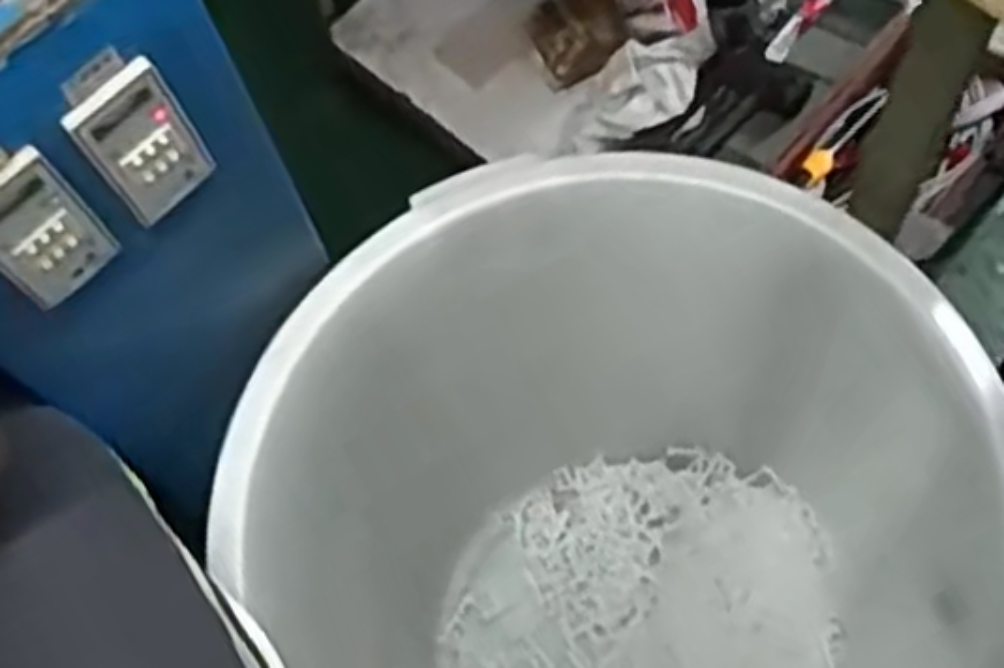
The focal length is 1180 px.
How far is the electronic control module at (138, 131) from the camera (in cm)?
58.0
